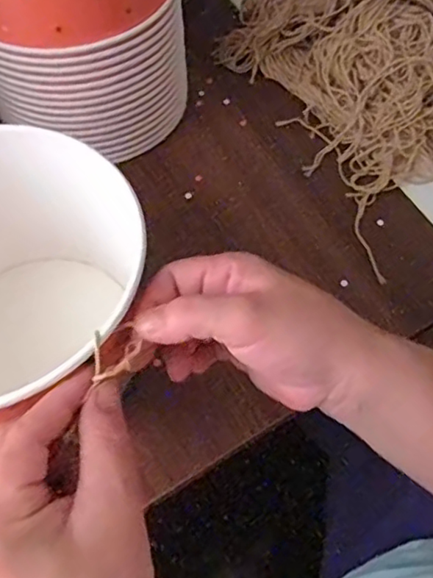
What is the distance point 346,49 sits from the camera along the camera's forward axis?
470 mm

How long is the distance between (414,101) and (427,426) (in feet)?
0.943

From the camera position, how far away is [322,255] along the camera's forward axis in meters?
0.448

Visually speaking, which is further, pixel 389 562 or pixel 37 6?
pixel 389 562

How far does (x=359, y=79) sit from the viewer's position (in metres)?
0.472

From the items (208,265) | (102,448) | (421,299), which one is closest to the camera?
(102,448)

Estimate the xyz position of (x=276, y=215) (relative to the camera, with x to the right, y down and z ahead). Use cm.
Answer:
(4.9, -6.1, 46.5)

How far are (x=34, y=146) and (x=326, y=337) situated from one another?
7.71 inches

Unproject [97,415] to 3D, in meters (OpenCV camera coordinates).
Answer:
(-0.051, 0.054, 0.266)

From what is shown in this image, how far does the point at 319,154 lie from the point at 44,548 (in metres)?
0.363

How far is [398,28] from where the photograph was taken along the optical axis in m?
0.468

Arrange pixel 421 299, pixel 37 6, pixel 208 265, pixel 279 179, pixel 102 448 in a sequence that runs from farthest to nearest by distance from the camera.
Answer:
pixel 279 179
pixel 421 299
pixel 37 6
pixel 208 265
pixel 102 448

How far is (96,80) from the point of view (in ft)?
1.352

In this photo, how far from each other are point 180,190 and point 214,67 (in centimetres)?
14.9

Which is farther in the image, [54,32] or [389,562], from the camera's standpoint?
[389,562]

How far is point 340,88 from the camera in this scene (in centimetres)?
47.8

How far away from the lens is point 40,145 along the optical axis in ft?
1.086

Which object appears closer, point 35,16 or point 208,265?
point 208,265

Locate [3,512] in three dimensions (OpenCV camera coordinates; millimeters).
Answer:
(-78, 82, 234)

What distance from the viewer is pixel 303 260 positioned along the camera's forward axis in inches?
17.69

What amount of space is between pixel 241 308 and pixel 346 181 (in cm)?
25.1

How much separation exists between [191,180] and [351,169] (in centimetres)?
13.5

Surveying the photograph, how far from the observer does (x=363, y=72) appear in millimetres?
471
